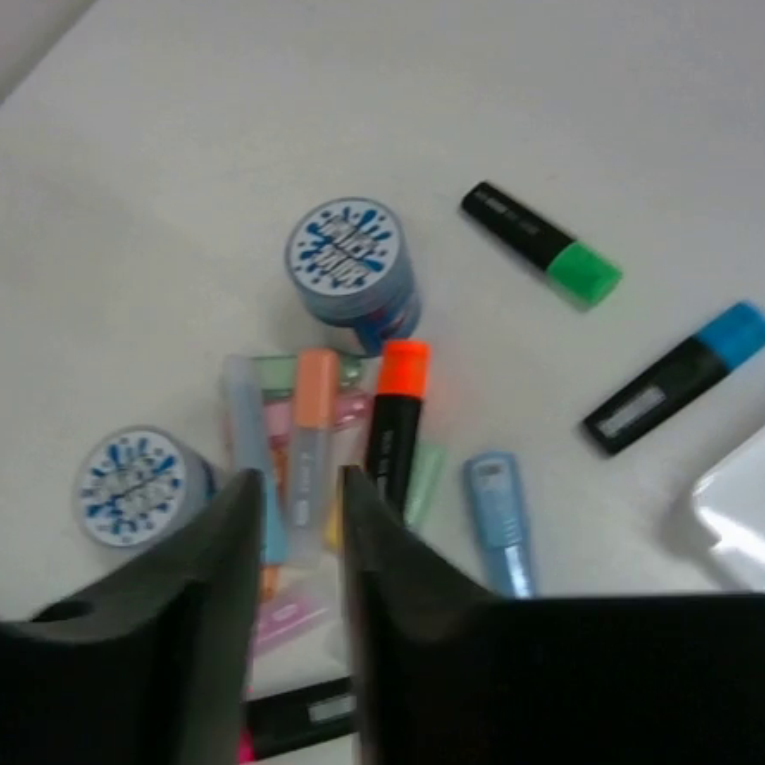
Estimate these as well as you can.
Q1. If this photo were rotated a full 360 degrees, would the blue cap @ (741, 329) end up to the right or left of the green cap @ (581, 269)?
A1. Right

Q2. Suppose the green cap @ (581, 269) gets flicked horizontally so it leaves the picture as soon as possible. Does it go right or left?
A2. Right

